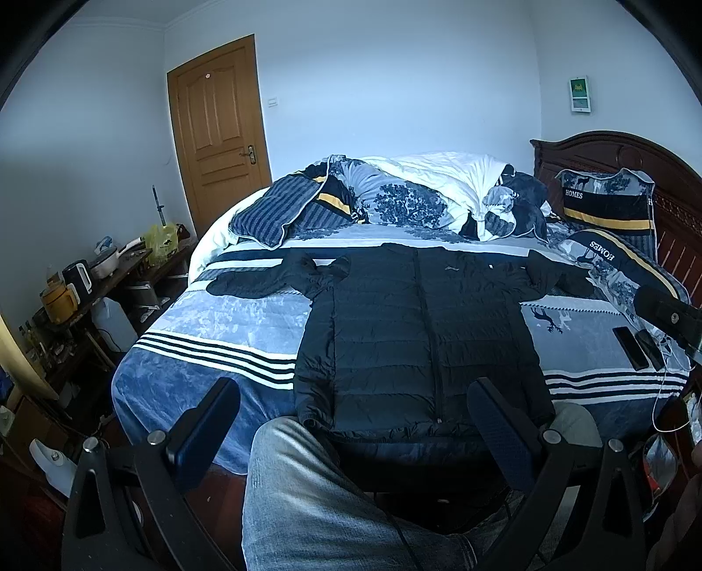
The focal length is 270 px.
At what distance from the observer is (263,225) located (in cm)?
111.0

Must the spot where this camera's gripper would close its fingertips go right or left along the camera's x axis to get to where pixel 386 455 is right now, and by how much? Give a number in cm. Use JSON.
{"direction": "right", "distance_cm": 6.5}

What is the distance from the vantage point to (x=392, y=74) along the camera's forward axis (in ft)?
5.025

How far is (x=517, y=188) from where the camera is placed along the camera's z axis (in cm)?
104.5

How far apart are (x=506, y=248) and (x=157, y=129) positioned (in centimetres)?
286.7

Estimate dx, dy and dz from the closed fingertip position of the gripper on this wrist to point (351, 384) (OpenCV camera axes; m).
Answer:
(0.000, 0.113, 0.345)

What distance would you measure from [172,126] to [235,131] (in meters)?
0.784

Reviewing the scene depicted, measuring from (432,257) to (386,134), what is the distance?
157.8 cm

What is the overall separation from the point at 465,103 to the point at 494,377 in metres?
2.183

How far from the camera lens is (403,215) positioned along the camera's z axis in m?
1.133

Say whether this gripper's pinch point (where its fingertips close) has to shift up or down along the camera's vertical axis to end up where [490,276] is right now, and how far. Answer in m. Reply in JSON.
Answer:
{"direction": "up", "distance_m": 0.114}

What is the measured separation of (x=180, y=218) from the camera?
2.206 m

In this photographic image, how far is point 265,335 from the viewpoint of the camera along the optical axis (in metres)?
0.630

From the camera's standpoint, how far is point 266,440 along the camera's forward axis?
326 millimetres

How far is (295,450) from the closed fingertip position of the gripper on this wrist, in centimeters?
25.3

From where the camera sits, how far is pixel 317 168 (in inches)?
49.14

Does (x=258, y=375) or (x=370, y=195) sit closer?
(x=258, y=375)

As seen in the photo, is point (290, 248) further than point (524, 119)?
No

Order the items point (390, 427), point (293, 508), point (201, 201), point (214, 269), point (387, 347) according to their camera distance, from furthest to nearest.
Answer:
point (201, 201) > point (214, 269) > point (387, 347) > point (390, 427) > point (293, 508)

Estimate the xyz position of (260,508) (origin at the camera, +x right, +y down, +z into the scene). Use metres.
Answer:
(-0.105, 0.236, 0.232)

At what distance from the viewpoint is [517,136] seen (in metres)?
1.646

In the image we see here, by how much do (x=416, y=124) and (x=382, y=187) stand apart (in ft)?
3.809

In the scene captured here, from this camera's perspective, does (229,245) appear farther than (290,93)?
No

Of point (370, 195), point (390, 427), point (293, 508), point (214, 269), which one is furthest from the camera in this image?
point (370, 195)

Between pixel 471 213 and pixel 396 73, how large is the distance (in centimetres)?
149.6

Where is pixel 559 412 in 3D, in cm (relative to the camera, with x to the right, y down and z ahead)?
(38.3, 20.0, 35.6)

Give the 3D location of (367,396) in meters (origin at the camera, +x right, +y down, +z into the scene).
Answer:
(0.027, 0.159, 0.442)
